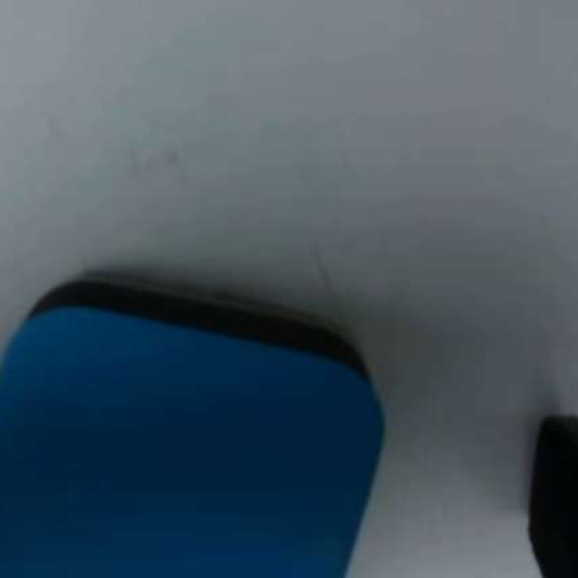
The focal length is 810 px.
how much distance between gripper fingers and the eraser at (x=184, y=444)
Around 0.3 in, I'd say.
